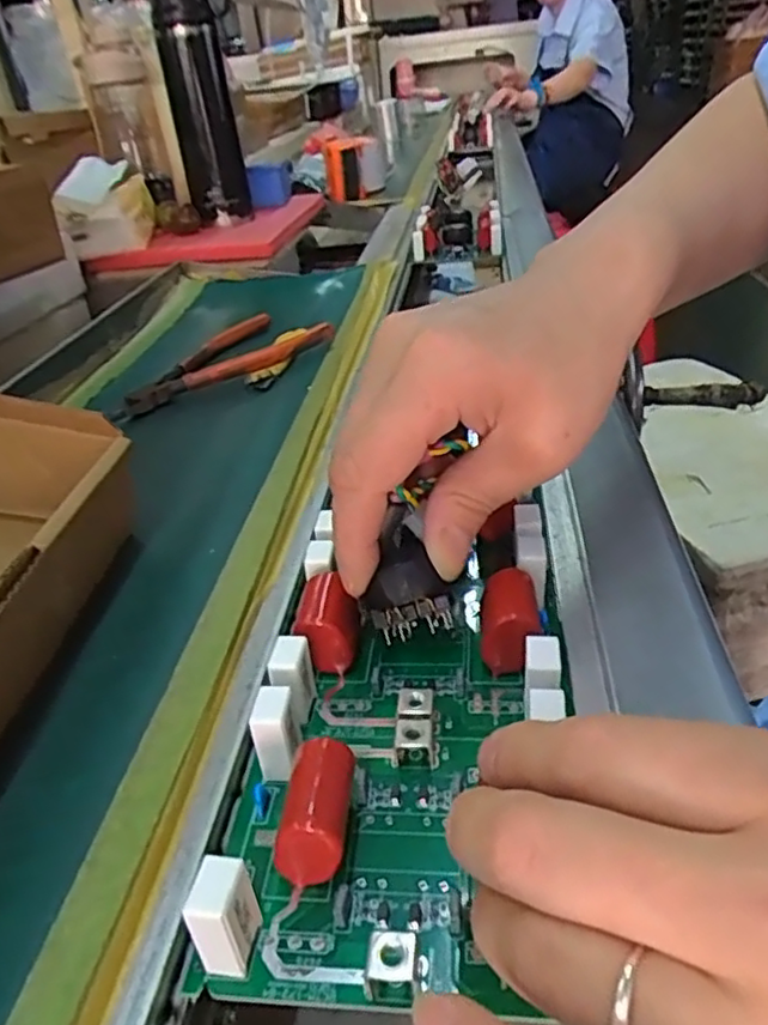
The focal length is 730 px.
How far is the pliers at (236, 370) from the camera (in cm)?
47.7
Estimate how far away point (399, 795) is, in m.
0.194
